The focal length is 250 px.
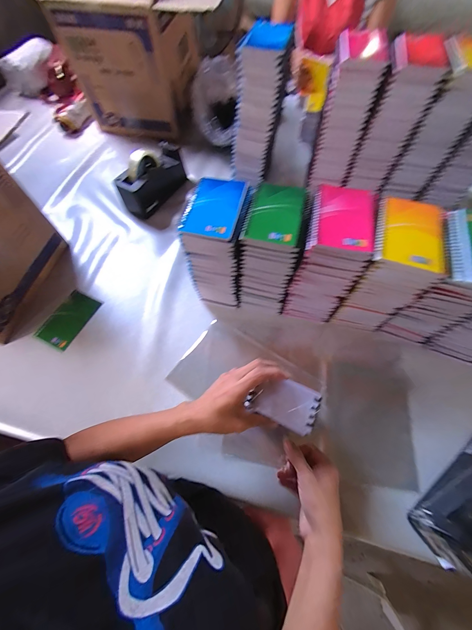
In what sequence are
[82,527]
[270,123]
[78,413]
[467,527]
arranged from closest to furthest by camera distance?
[82,527]
[467,527]
[78,413]
[270,123]

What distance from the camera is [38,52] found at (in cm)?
82.2

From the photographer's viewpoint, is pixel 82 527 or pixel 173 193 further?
pixel 173 193

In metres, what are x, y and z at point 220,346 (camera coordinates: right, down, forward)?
(-0.032, 0.065, 0.524)

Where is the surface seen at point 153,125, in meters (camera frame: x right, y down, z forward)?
(-0.250, -0.579, 0.770)

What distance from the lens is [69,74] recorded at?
30.29 inches

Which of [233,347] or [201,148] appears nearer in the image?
[233,347]

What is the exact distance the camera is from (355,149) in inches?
23.44

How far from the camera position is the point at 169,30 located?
61.0cm

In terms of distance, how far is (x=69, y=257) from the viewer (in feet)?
2.04

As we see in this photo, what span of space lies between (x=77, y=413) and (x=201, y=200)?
0.44 meters

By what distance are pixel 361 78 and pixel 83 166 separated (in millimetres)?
740

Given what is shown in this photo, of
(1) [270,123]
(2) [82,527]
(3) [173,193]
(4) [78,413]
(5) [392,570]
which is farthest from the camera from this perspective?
(5) [392,570]

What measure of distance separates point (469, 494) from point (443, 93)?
2.208 feet

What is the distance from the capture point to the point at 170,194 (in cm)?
69.2

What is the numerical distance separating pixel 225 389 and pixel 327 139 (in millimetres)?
612

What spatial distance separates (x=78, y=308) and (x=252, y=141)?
22.48 inches

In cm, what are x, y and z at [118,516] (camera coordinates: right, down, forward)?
(-10.0, 17.1, 21.8)

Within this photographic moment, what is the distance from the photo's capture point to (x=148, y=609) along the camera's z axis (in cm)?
17.4

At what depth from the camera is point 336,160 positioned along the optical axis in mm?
624

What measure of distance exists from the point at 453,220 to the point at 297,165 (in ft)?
1.74

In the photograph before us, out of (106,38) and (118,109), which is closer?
(106,38)

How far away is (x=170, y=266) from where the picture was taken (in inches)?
23.63
